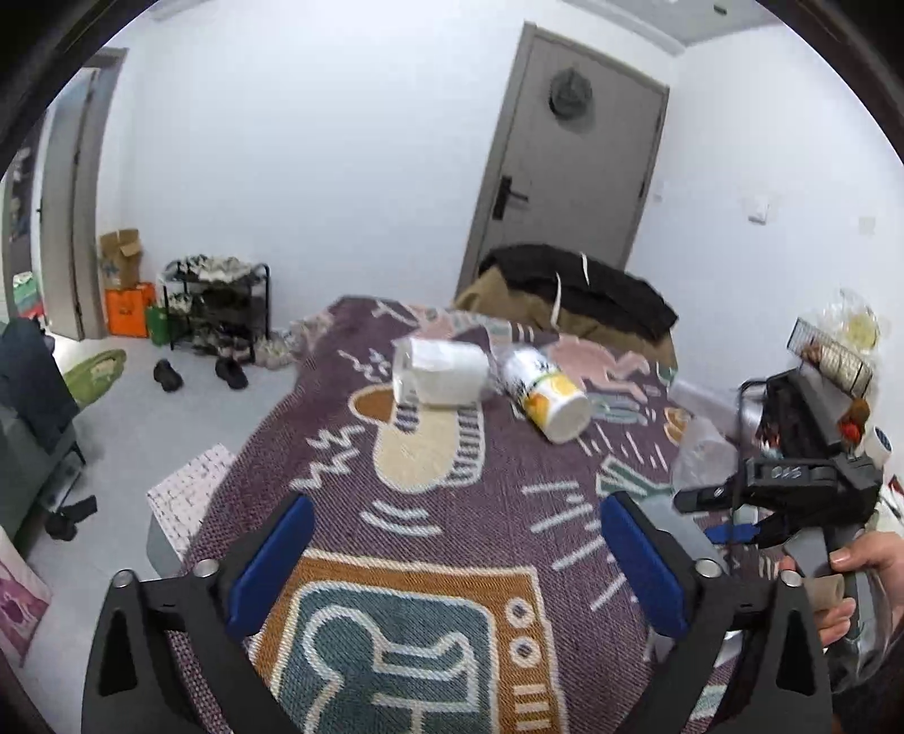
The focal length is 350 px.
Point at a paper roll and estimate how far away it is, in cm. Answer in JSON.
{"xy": [434, 373], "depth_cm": 35.3}
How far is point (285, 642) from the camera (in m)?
0.143
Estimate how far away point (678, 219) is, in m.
1.260
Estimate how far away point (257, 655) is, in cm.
12.9
